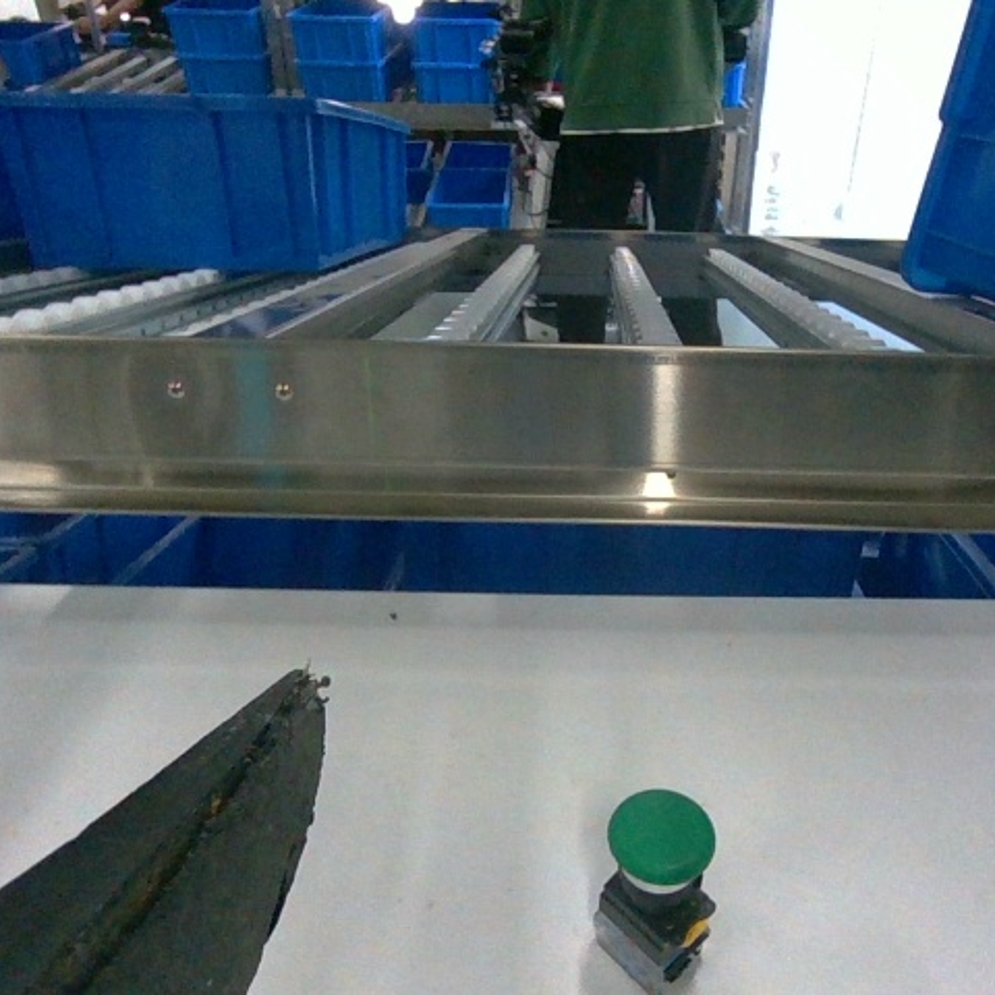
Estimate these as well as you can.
Input: distance from camera to the green button at 658,834? [m] Number only.
Output: 0.296
